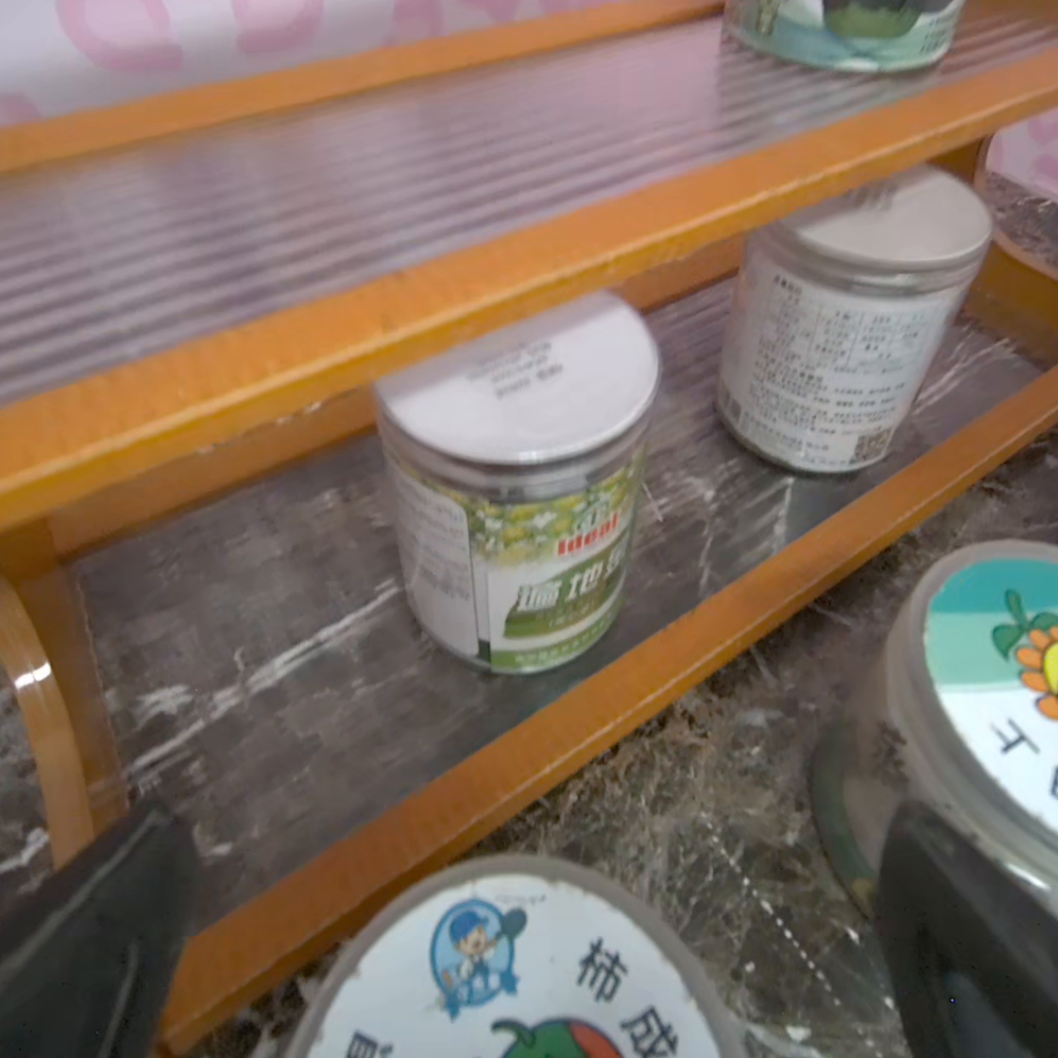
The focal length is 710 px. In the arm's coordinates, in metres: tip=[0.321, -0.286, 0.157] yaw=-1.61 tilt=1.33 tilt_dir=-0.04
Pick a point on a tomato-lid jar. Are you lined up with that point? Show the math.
Tomato-lid jar: at (517, 978)
Going straight down, the gripper lands at: (527, 965)
Offset right in the picture ~ -0.001 m
Offset up in the picture ~ -0.002 m
Picture right, in the arm's axes = (cos(yaw), sin(yaw)) = (cos(-1.61), sin(-1.61)) = (-0.039, -0.999)
Picture up, in the arm's axes = (-sin(yaw), cos(yaw)) = (0.999, -0.039)
Move = offset right * picture right + offset up * picture up = -0.001 * (-0.039, -0.999) + (-0.002) * (0.999, -0.039) = (-0.002, 0.001) m
Goal = tip + move = (0.321, -0.286) + (-0.002, 0.001) = (0.319, -0.285) m
Distance to move = sqrt((-0.002)**2 + 0.001**2) = 0.002 m
Lined up (within 0.02 m)? 0.002 < 0.02, so yes
